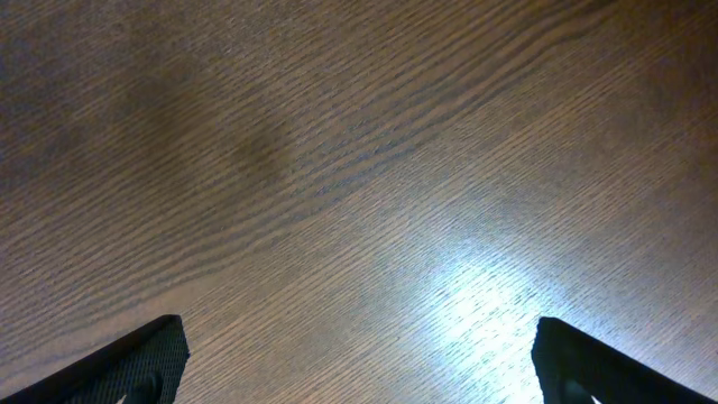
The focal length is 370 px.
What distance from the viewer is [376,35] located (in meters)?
0.18

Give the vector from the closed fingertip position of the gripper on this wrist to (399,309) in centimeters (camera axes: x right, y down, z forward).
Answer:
(2.4, 2.3, 9.9)

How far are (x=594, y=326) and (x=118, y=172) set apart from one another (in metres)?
0.27

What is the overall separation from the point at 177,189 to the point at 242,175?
0.03 m

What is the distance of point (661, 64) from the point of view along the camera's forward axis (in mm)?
210

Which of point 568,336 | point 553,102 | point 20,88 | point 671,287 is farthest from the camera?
point 671,287

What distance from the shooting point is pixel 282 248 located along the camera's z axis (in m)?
0.18

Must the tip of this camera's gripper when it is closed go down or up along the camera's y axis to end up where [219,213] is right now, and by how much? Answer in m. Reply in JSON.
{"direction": "up", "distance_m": 0.029}

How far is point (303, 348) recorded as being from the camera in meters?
0.19

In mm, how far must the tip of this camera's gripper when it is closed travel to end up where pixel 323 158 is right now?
103

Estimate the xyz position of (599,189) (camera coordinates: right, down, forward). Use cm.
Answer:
(14.2, -0.7, 21.0)

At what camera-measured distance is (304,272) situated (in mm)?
183

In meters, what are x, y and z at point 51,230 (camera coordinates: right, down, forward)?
(-0.136, 0.013, 0.161)

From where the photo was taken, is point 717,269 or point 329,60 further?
point 717,269

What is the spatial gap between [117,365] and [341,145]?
0.13 meters

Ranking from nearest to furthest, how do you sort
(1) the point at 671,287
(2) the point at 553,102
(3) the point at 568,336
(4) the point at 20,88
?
(3) the point at 568,336 → (4) the point at 20,88 → (2) the point at 553,102 → (1) the point at 671,287

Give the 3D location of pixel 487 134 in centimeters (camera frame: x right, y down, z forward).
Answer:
(7.0, -3.5, 19.4)

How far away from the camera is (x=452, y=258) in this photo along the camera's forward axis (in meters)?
0.20

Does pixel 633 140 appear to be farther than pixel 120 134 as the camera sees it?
Yes

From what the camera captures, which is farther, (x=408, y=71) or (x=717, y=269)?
(x=717, y=269)

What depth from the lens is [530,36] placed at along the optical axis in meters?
0.19

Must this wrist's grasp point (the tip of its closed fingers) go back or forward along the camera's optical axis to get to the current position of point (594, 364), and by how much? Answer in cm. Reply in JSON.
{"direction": "back", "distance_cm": 2.4}

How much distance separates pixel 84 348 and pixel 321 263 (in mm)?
116

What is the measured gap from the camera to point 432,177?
19.1 cm

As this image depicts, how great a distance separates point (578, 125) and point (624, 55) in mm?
48

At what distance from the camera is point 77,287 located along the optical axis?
16.5cm

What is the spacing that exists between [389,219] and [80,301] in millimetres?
151
